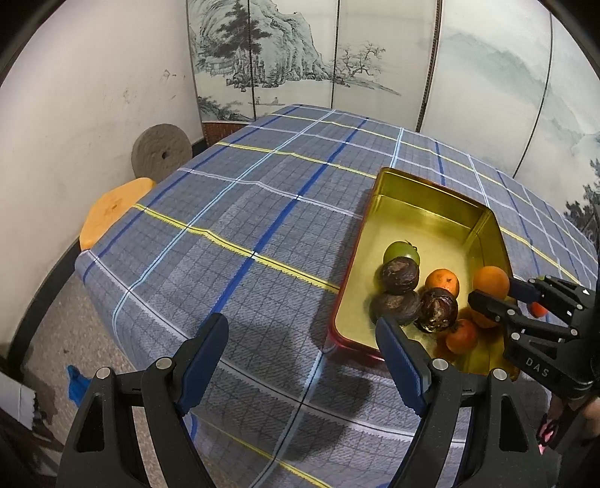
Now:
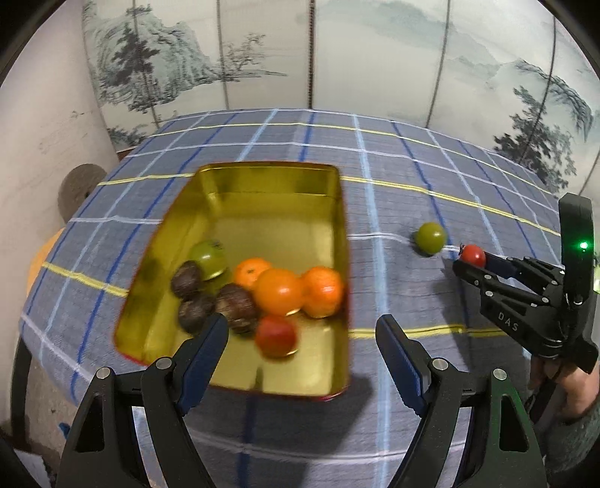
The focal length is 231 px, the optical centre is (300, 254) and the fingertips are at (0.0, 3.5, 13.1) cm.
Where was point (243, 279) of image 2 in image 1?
[445, 285]
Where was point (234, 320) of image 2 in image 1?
[442, 320]
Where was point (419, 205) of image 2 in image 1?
[525, 256]
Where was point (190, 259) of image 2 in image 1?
[399, 255]
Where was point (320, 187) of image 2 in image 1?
[465, 219]
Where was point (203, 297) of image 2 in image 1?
[416, 295]
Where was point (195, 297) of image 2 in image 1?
[409, 292]
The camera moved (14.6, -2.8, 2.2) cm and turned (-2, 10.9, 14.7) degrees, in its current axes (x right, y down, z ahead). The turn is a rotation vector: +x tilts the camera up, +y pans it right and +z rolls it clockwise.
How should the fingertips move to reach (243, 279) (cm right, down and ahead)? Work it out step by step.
Same point in image 1: (445, 285)
Lens distortion: too large to triangulate
Depth ≈ 18.4 cm
Right of the camera = (x - centre x) × depth / focal length = (243 - 300) × 18.4 / 231 = -4.5 cm
Down from the camera = (y - centre y) × depth / focal length = (279 - 254) × 18.4 / 231 = 2.0 cm
Offset = (right, down, depth) - fingertips = (-4.5, 2.0, 18.4) - (0.0, 3.5, 13.1) = (-4.5, -1.5, 5.3) cm
Between the fingers? no
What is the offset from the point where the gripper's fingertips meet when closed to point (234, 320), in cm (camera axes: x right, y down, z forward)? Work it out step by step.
Same point in image 1: (442, 320)
Lens distortion: too large to triangulate
Depth ≈ 16.3 cm
Right of the camera ≈ -5.0 cm
Down from the camera ≈ 4.9 cm
Offset = (right, down, depth) - fingertips = (-5.0, 4.9, 16.3) - (0.0, 3.5, 13.1) = (-5.0, 1.4, 3.2) cm
Between the fingers? no
